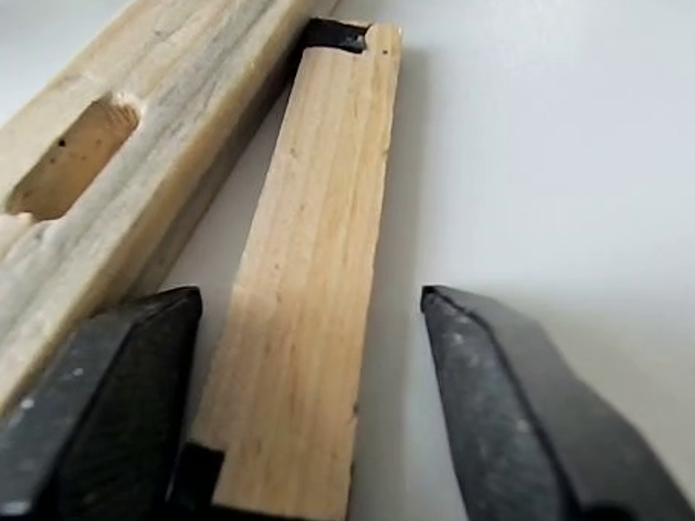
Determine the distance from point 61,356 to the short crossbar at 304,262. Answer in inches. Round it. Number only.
2

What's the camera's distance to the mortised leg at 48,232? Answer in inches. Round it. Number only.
3

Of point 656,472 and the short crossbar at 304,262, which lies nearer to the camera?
point 656,472

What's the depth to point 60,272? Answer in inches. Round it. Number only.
3

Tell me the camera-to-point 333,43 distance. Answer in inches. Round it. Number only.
5

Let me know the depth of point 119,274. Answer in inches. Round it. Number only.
3

